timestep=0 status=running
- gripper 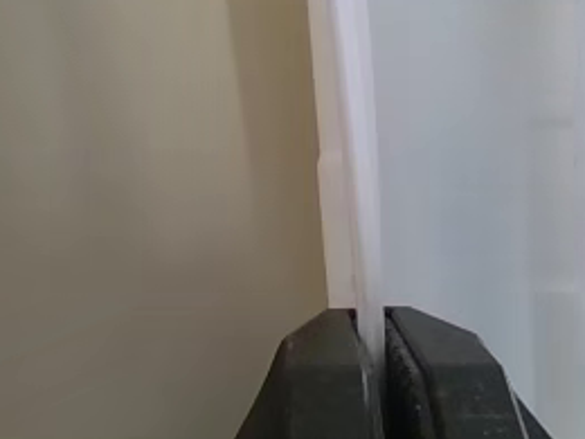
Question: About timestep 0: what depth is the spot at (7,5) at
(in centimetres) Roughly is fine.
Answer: Around 8 cm

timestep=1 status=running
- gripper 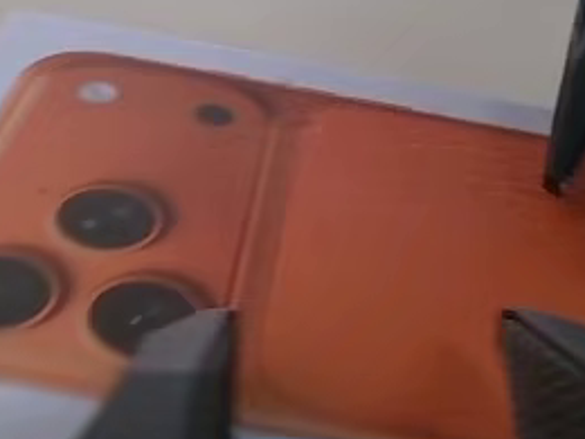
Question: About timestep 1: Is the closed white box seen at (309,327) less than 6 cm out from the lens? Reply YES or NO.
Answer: NO

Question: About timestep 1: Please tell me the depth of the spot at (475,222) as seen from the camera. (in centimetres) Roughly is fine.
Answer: Around 14 cm

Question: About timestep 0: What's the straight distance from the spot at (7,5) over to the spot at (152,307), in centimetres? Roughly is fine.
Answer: Around 3 cm

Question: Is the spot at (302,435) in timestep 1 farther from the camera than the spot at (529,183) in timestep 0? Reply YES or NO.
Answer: NO

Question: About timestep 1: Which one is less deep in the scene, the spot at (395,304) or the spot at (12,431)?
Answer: The spot at (12,431)

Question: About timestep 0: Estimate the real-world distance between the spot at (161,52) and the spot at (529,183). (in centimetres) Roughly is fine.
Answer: Around 7 cm

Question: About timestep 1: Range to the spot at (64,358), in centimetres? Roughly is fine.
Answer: Around 11 cm

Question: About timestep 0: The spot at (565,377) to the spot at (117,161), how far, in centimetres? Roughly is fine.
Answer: Around 10 cm

